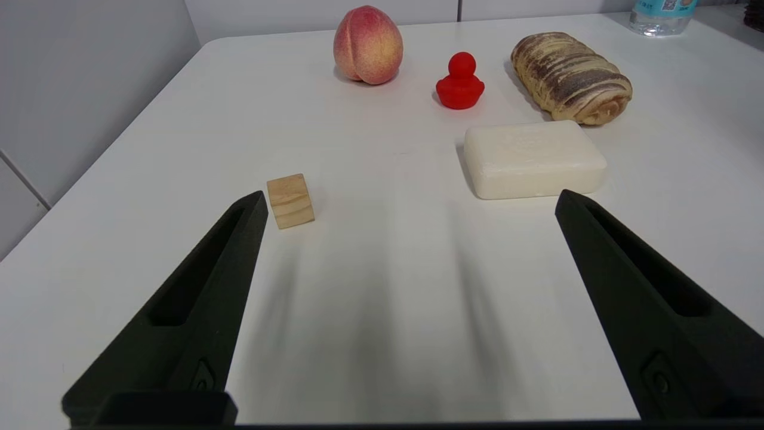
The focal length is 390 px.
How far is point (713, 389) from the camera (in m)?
0.063
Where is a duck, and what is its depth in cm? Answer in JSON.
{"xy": [459, 83], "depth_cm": 35.7}
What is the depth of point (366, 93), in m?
0.408
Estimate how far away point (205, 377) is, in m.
0.076
